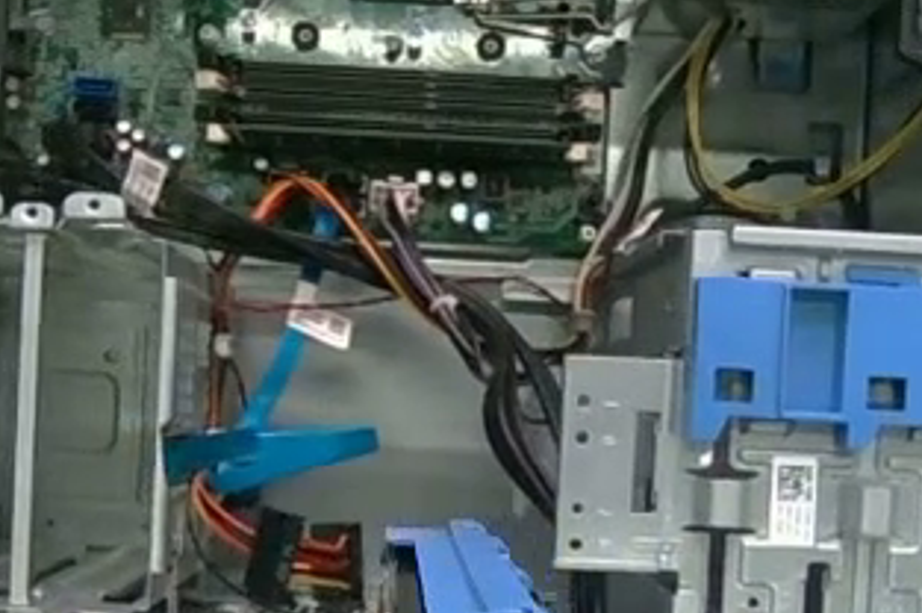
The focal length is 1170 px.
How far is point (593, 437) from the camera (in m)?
0.331
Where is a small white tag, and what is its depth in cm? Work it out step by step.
Position in the image: (785, 490)
Opposite edges: (789, 546), (797, 458)
Span in pixels = sqrt((797 - 789)^2 + (546 - 458)^2) = 88 px
Physical span ≈ 2.5 cm
Distance = focal length * physical span / span in pixels = 1170 * 2.5 / 88 = 33.2 cm
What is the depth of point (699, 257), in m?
0.331
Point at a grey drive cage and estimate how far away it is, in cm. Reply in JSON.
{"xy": [858, 579], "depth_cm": 33.3}
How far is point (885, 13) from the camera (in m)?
0.454
